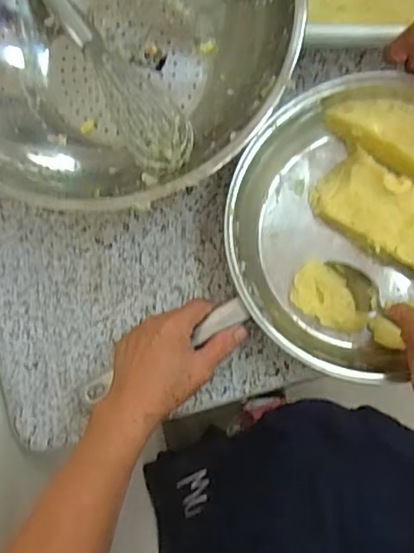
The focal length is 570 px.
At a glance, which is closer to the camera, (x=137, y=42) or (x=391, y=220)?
(x=391, y=220)

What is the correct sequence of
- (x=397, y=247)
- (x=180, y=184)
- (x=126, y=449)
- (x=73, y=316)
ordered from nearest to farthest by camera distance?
(x=126, y=449), (x=180, y=184), (x=397, y=247), (x=73, y=316)

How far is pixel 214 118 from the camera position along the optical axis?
56.3cm

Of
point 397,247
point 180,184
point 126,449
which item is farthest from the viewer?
point 397,247

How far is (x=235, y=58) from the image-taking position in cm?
57.1

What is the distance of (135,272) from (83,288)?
2.24 inches

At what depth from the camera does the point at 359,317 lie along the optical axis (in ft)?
1.744

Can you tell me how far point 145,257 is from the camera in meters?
0.590

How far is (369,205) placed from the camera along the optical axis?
1.735 ft

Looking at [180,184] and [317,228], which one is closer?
[180,184]

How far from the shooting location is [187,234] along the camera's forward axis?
1.932ft

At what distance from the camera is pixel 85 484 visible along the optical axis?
1.299 ft

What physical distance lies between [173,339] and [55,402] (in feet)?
0.592

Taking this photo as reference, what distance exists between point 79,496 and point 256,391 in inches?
8.65

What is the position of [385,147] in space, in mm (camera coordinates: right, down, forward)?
(171, -124, 540)

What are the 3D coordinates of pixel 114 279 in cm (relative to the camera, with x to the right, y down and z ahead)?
(-9.6, 0.4, 59.0)

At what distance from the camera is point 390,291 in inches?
21.83

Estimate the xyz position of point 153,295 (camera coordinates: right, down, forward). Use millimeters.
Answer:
(-55, 20, 582)

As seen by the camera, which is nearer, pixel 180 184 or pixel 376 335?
pixel 180 184

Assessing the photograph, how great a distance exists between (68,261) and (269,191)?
222 mm

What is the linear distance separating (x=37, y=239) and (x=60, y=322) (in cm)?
9.3

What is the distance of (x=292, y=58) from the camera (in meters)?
0.480

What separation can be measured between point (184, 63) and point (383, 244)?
280 millimetres
